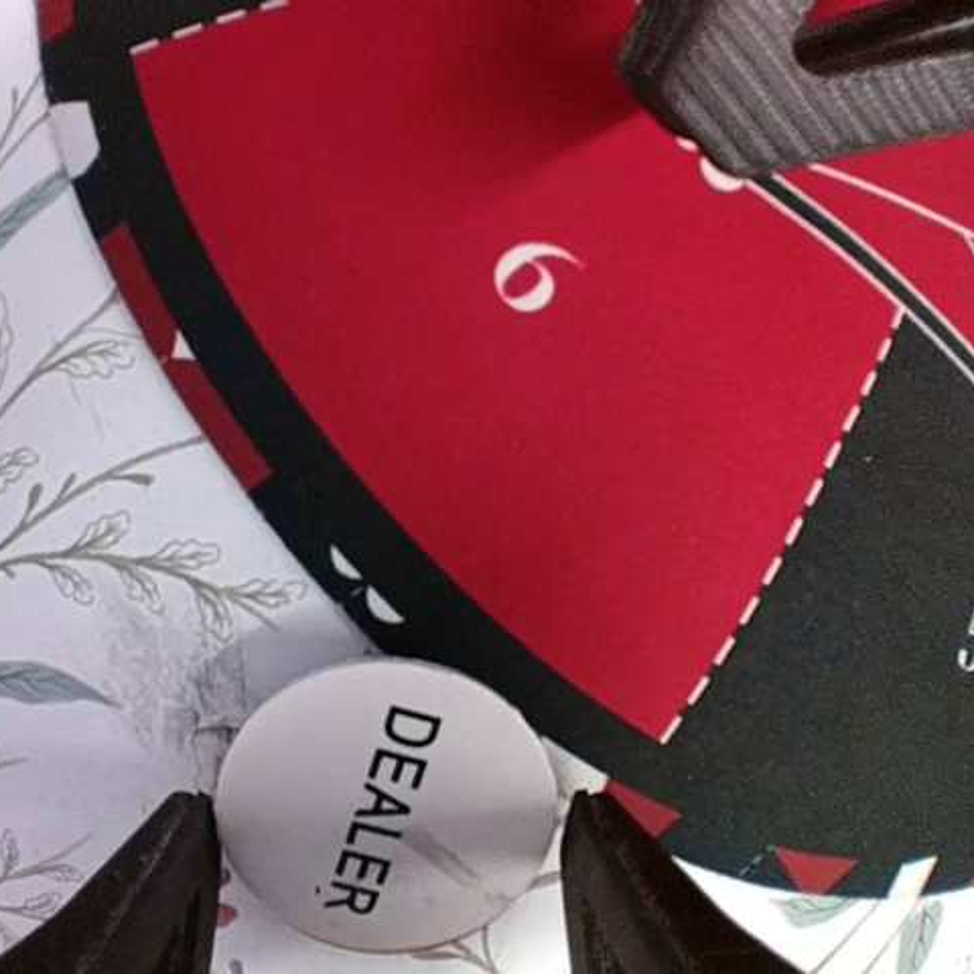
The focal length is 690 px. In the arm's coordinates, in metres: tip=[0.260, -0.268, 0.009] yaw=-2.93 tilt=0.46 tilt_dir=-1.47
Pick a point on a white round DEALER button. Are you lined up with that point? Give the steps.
White round DEALER button: pixel (388, 796)
Where the gripper would land: (392, 828)
Error right in the picture ≈ -0.001 m
Error up in the picture ≈ 0.009 m
Picture right, in the arm's axes = (cos(yaw), sin(yaw)) = (cos(-2.93), sin(-2.93)) = (-0.978, -0.210)
Picture up, in the arm's axes = (-sin(yaw), cos(yaw)) = (0.210, -0.978)
Move = error right * picture right + error up * picture up = -0.001 * (-0.978, -0.210) + 0.009 * (0.210, -0.978) = (0.003, -0.009) m
Goal = tip + move = (0.260, -0.268) + (0.003, -0.009) = (0.263, -0.277) m
Distance to move = sqrt(0.003^2 + (-0.009)^2) = 0.009 m
Lined up (within 0.02 m)? 0.009 < 0.02, so yes
